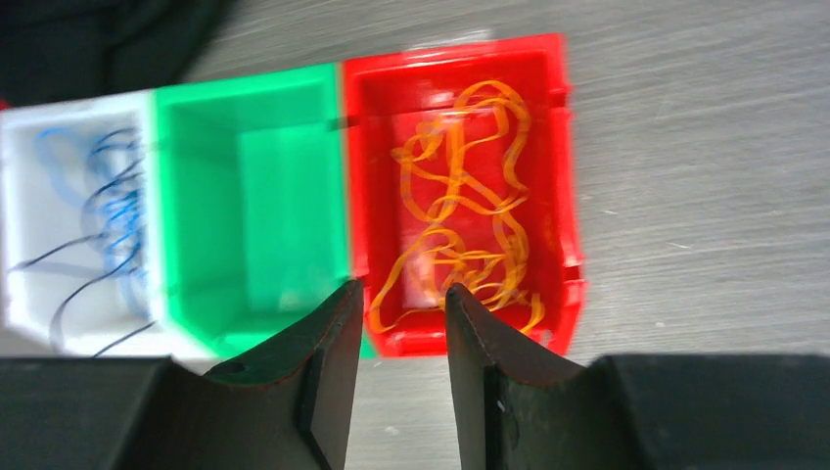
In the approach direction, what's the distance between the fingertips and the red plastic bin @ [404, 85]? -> That'd be 0.148 metres.
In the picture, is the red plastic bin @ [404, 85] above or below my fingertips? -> The red plastic bin @ [404, 85] appears above the fingertips in the picture.
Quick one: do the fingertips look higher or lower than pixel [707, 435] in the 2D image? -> In the 2D image, the fingertips appear higher than pixel [707, 435].
